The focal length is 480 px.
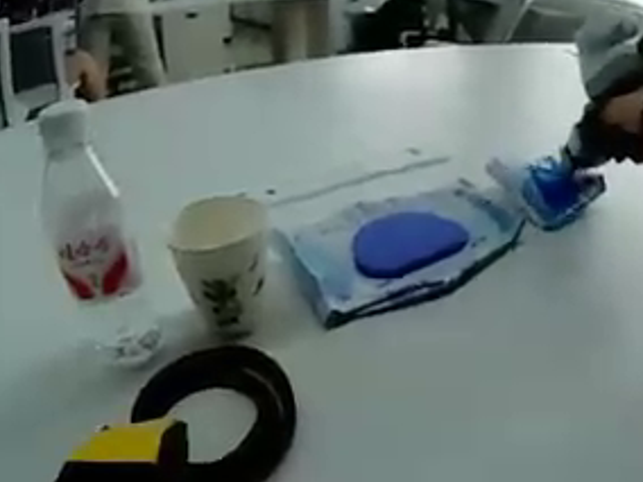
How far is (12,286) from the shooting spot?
1.275 feet

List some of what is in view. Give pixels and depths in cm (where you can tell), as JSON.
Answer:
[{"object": "packet", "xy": [555, 191], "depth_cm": 43.4}, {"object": "black rubber ring", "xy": [213, 422]}, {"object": "round white desk", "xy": [551, 342], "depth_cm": 30.7}]

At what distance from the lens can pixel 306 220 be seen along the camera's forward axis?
18.26 inches

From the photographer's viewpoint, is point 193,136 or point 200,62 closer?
point 193,136

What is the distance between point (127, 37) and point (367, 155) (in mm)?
2230

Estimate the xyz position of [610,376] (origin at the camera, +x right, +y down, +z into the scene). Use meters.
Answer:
(0.191, 0.096, 0.273)

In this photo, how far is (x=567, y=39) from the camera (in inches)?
81.48

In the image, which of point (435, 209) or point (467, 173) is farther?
point (467, 173)

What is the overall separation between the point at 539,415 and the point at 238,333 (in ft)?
0.683

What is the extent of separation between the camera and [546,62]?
110.5 cm

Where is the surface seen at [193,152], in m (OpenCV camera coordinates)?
(-0.173, -0.115, 0.620)

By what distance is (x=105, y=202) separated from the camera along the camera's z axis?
26.0 centimetres

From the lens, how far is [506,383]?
0.282 metres

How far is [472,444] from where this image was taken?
0.812 ft

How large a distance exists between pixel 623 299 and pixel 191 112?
696mm

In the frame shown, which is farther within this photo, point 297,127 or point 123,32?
point 123,32

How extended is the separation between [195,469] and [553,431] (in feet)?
0.674

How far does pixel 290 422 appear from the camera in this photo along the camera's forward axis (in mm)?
266
